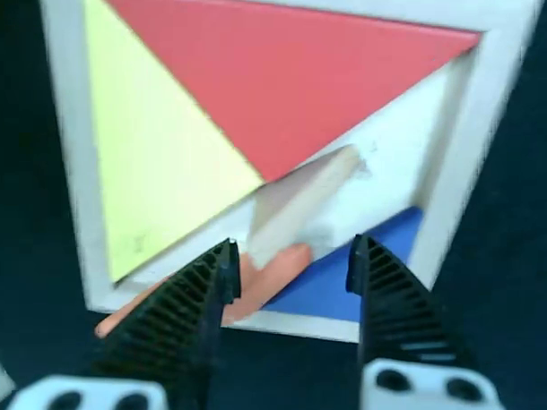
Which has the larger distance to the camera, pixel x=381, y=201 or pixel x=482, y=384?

pixel x=381, y=201

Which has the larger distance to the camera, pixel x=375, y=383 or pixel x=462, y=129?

pixel x=462, y=129

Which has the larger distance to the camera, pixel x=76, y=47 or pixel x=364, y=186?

pixel x=364, y=186

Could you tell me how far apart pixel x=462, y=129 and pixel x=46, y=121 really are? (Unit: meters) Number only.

0.125

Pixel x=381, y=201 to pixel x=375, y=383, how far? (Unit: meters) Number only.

0.070

